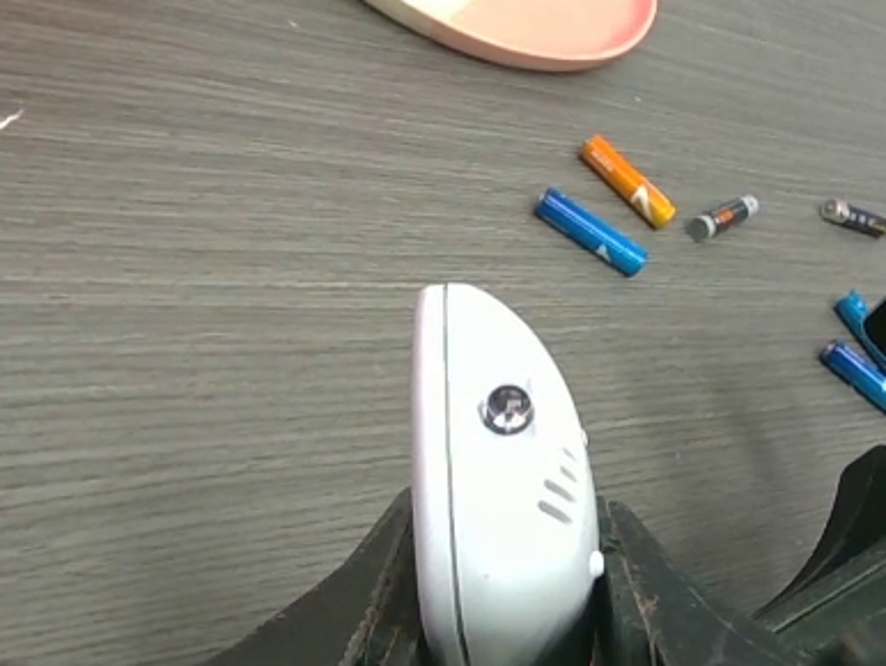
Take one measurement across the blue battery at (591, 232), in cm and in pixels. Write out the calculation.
Physical size ≈ 4.3 cm
Edge pixels: (542, 198), (642, 267)
Size in pixels = sqrt((642 - 542)^2 + (267 - 198)^2) = 121 px
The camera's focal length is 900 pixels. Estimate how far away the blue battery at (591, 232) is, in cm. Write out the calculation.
Distance from the camera = focal length * physical size / size in pixels = 900 * 4.3 / 121 = 32.0 cm
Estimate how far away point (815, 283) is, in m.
0.391
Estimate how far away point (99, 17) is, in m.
0.255
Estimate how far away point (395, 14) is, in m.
0.320
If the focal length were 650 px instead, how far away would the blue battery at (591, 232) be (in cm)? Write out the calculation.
Distance from the camera = focal length * physical size / size in pixels = 650 * 4.3 / 121 = 23.1 cm
